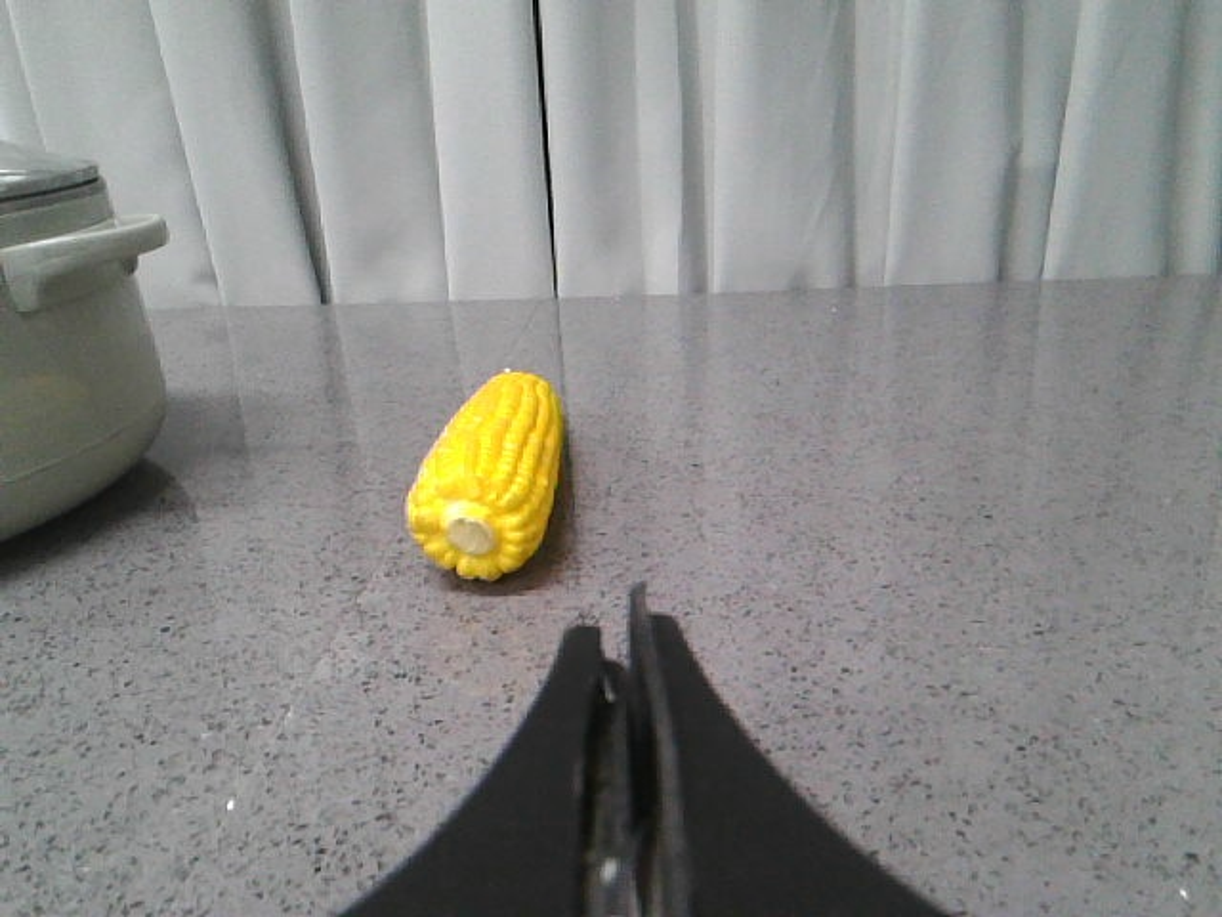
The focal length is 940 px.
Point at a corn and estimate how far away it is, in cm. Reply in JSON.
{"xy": [487, 474], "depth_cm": 33.2}
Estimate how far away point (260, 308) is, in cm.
80.1
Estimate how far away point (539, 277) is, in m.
0.785
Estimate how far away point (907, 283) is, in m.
0.764
